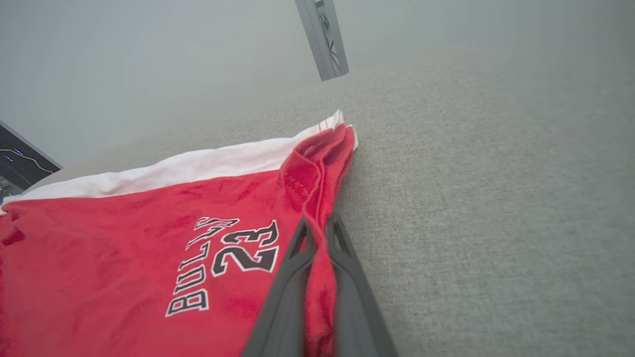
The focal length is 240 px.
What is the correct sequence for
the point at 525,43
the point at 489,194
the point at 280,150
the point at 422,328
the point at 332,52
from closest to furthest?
1. the point at 422,328
2. the point at 489,194
3. the point at 280,150
4. the point at 525,43
5. the point at 332,52

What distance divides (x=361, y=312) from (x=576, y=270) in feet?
0.292

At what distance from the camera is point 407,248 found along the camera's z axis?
11.2cm

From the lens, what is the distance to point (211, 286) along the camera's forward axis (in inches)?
4.42

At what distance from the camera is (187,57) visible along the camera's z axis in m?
0.549

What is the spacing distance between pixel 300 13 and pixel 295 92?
304 mm

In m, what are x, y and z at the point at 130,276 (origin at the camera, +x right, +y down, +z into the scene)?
(-0.102, 0.043, 0.133)

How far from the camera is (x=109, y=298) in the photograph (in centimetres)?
12.6

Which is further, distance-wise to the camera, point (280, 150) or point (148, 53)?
point (148, 53)

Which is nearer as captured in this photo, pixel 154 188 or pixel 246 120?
pixel 154 188

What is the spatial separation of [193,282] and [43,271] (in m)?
0.124

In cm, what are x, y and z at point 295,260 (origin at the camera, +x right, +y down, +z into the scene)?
(-0.7, 2.0, 7.8)

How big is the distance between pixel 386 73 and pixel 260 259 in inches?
8.79

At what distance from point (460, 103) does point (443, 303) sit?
0.140m

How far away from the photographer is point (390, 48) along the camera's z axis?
0.518 metres

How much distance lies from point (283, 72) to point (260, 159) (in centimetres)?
47.4

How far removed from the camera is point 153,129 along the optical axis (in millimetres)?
701

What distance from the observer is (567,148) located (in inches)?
4.67

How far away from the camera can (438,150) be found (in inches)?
5.67

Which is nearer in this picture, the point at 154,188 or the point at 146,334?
the point at 146,334

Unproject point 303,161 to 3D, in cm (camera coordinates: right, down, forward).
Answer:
(-0.7, -1.9, 12.9)

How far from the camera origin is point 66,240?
16.4 centimetres

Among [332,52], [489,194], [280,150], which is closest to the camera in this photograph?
[489,194]
